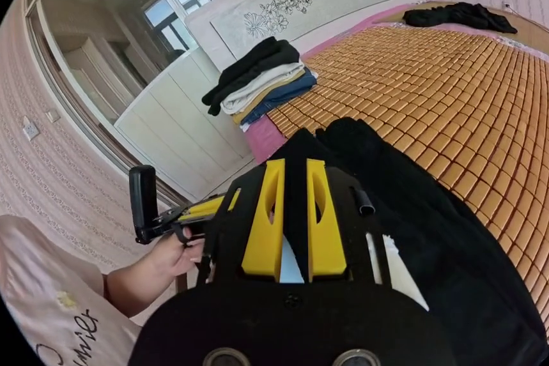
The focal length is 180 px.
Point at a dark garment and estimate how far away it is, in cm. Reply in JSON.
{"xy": [304, 83], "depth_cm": 53.3}
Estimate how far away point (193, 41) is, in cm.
81.2
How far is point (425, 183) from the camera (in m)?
0.184
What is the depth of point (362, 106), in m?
0.385
